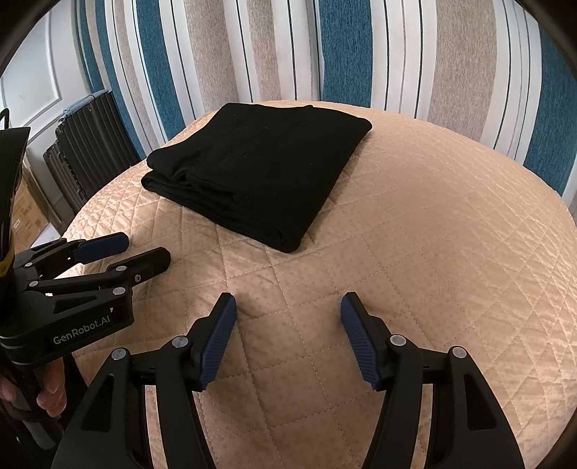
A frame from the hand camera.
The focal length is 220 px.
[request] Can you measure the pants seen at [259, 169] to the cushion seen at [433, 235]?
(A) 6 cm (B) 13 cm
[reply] B
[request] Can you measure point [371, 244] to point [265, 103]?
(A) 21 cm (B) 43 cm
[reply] B
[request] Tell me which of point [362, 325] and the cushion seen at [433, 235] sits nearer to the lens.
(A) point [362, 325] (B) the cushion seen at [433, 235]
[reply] A
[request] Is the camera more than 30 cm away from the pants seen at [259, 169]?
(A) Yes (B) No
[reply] B
